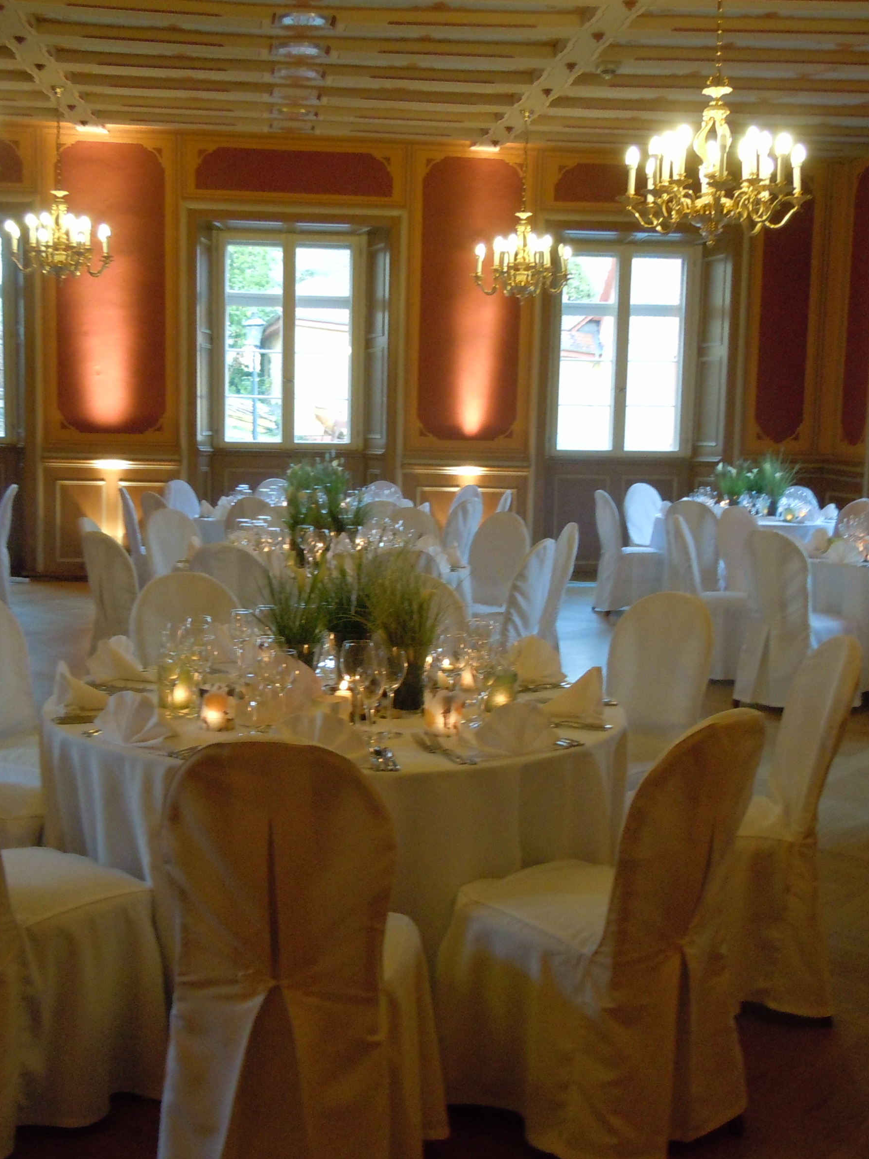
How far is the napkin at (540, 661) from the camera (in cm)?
411.5
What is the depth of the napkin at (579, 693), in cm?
360.0
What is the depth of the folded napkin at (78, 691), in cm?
372.4
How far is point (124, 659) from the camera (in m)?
3.65
